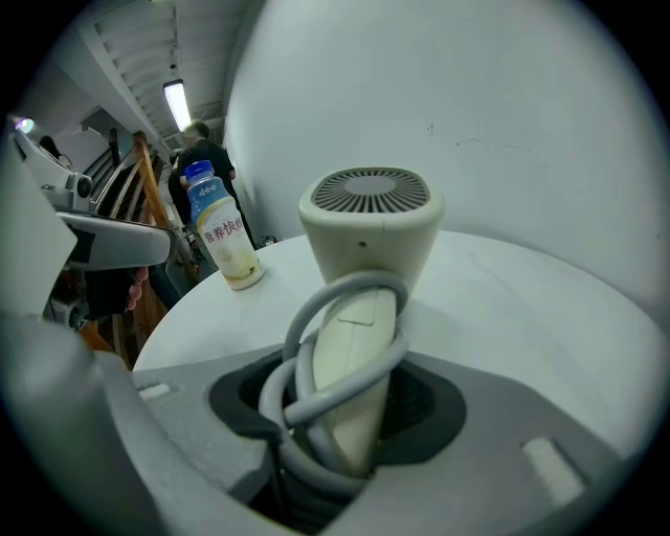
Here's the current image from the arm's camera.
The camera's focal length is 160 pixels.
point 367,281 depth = 0.076 m
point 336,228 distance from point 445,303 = 0.154 m
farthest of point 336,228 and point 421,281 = point 421,281
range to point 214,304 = 0.216 m
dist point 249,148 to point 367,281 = 1.807 m
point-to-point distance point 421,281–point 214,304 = 0.311 m
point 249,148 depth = 1.195 m
